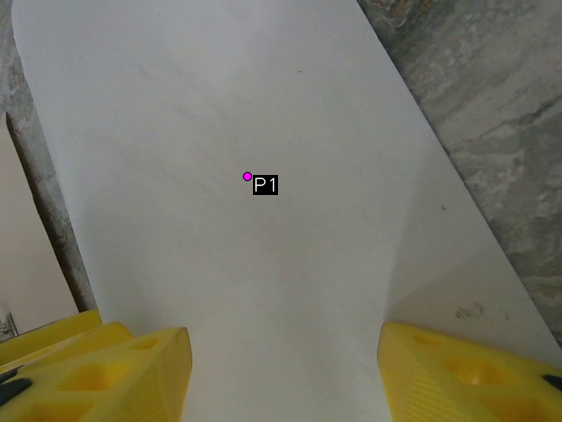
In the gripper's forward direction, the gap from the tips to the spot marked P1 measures 0.042 m.
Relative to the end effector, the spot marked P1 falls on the left.
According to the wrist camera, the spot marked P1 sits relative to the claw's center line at 0.033 m up.
